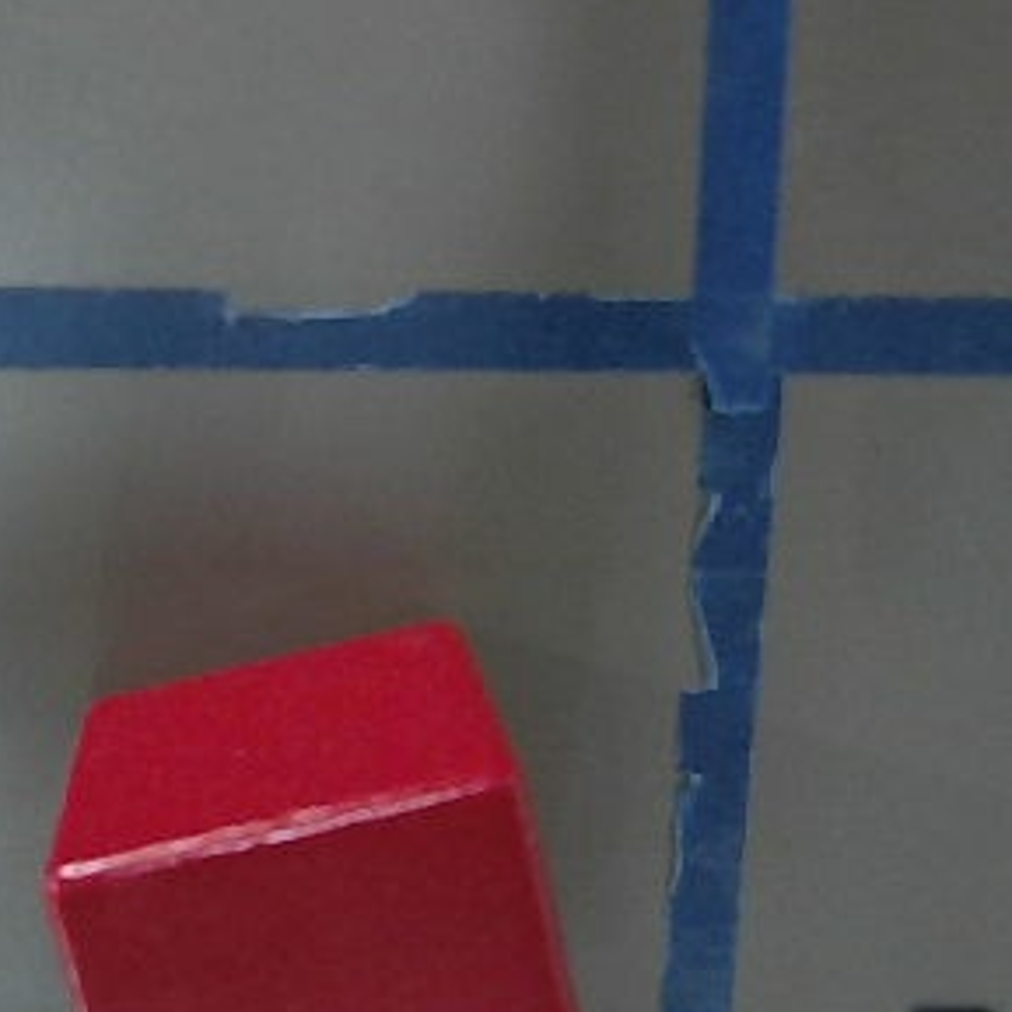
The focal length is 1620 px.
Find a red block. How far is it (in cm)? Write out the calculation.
Location: (302, 905)
Edges: (79, 1007), (549, 896)
Apparent size = √((549 − 79)² + (1007 − 896)²) = 483 px
True size ≈ 4.8 cm
Depth = focal length × true size / apparent size = 1620 × 4.8 / 483 = 16.1 cm
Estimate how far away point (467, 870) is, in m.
0.159
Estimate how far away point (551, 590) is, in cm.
20.6
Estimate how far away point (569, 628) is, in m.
0.207
